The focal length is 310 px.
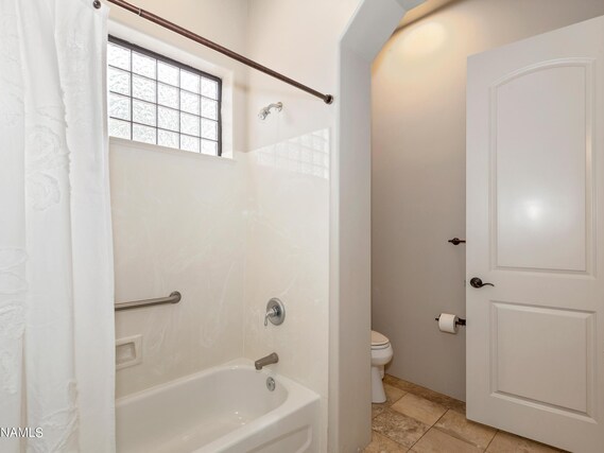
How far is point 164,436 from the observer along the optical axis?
1.59 metres

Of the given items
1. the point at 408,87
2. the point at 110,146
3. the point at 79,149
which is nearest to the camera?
the point at 79,149

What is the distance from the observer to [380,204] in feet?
8.80

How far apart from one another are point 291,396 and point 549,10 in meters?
2.69

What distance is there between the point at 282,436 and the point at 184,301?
0.86 m

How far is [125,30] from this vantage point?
1584 mm

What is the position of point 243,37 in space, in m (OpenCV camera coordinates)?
(-0.39, -1.24, 2.06)

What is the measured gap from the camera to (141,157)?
1593 millimetres

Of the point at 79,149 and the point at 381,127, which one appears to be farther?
the point at 381,127

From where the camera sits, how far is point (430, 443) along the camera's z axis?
1753mm

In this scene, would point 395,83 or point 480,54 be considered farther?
point 395,83

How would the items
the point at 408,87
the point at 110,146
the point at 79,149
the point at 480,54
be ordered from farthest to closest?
the point at 408,87 → the point at 480,54 → the point at 110,146 → the point at 79,149

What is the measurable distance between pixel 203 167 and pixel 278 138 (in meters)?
0.47

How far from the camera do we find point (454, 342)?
2250mm

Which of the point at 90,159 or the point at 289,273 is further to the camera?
the point at 289,273

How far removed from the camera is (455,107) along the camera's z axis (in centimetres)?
225

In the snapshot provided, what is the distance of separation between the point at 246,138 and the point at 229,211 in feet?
1.64

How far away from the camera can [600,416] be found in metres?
1.59

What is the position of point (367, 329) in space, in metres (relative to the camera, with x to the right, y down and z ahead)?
(0.36, 0.56, 1.71)

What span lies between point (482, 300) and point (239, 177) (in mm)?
1680

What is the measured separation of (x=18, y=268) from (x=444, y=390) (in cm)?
255

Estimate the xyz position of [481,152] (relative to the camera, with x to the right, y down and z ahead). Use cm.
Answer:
(109, -45, 192)

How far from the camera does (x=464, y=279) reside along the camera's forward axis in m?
2.19
